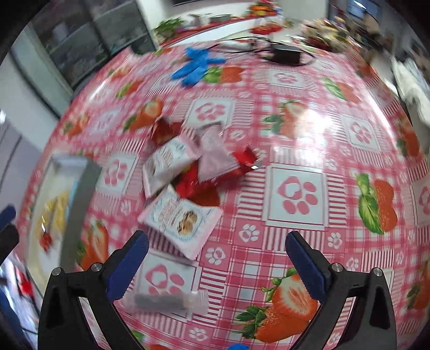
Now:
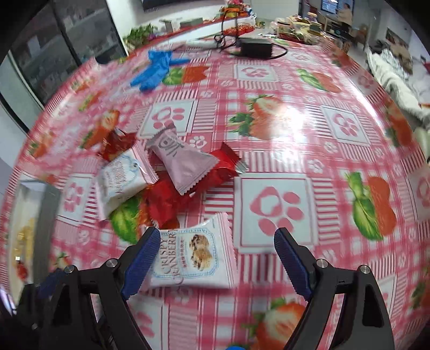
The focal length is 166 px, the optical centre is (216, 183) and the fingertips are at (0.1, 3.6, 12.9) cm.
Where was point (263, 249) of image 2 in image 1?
[284, 224]
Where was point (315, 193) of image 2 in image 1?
[329, 186]
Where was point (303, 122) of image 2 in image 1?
[324, 127]
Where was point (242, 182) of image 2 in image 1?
[272, 170]
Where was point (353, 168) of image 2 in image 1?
[363, 170]
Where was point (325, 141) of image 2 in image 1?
[341, 145]
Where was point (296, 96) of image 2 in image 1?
[320, 104]
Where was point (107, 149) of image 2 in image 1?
[156, 133]
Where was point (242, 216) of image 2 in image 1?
[270, 196]
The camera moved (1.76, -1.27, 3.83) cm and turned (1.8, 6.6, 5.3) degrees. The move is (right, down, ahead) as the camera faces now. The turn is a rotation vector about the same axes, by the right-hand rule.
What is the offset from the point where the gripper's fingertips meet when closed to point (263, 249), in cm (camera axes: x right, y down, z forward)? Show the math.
In image 1: (284, 224)
Lens distortion: small
Corrected for the turn = (284, 224) rotated by (-1.8, -6.6, -5.3) degrees = (267, 222)
Parallax in y = 222 - 249 = -27 px
Pixels from centre = 222 - 183 = 39 px
Depth = (focal length * move down - pixels from centre * move ahead) / parallax = (166 * (-1.27) - 39 * 3.83) / (-27) = (-210.82 - 149.37) / (-27) = -360.19 / (-27) = 13.3 cm
Right of the camera ≈ 4.1 cm
Down from the camera ≈ 5.7 cm
From the fingertips = (right, down, depth) - fingertips = (4.1, 5.7, 13.3) - (0.1, 3.6, 12.9) = (4.0, 2.1, 0.4) cm
Between the fingers? no
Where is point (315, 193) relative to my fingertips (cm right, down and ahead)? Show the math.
In image 1: (329, 186)
Lens distortion: too large to triangulate
Depth ≈ 14.0 cm
Right of the camera ≈ 9.6 cm
Down from the camera ≈ 1.0 cm
From the fingertips = (right, down, depth) - fingertips = (9.6, 1.0, 14.0) - (0.1, 3.6, 12.9) = (9.5, -2.6, 1.1) cm
Between the fingers? no
